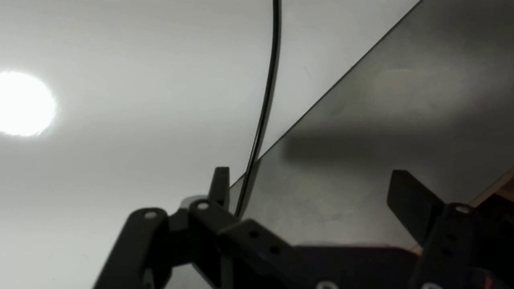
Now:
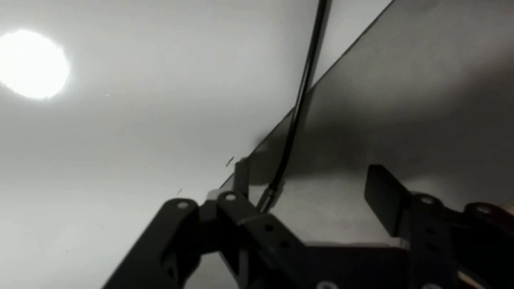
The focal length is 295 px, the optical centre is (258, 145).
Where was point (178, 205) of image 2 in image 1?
on the gripper
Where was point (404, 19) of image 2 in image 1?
[325, 116]
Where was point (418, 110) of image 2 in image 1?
[340, 177]
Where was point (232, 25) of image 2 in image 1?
[208, 112]
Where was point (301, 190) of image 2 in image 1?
hidden
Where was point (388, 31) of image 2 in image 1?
[315, 122]
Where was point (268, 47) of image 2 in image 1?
[233, 128]
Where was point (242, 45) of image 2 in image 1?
[214, 125]
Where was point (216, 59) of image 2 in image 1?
[195, 133]
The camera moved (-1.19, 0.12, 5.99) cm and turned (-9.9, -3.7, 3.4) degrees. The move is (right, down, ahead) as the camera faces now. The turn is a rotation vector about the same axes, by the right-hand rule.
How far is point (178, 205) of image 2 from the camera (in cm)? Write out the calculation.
Same point in image 1: it moves with the camera, so can't triangulate
Estimated depth: about 11.1 cm
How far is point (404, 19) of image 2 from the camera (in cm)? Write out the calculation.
Same point in image 1: (325, 116)
Lens distortion: small
Without the rotation = (325, 116) rotated by (9.9, 3.7, -3.4) degrees = (345, 57)
Parallax in x = 345 - 404 = -59 px
Pixels from centre = 345 - 258 = 87 px
Depth = (focal length * move right - pixels from centre * move ahead) / parallax = (295 * (-1.19) - 87 * 5.99) / (-59) = (-351.05 - 521.13) / (-59) = -872.18 / (-59) = 14.8 cm
